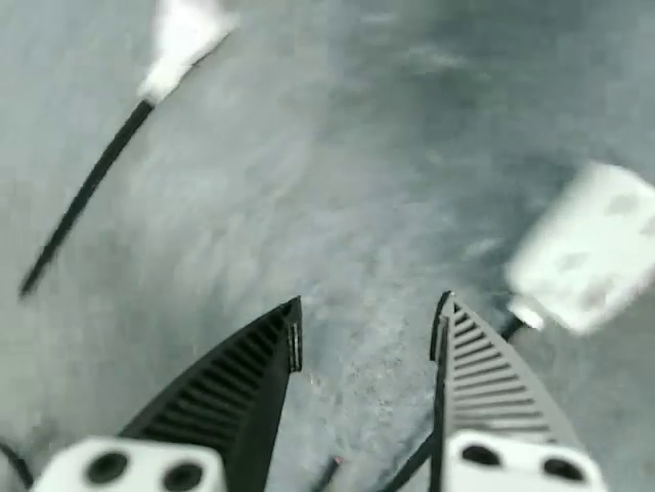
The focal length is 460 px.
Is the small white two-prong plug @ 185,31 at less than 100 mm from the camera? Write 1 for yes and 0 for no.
0
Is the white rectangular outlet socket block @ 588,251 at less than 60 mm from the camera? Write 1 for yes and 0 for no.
0
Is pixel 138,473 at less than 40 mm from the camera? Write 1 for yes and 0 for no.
0
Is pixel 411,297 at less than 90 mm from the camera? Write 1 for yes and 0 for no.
0
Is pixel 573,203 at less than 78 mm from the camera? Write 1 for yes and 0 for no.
0
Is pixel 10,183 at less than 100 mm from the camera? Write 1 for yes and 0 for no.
0
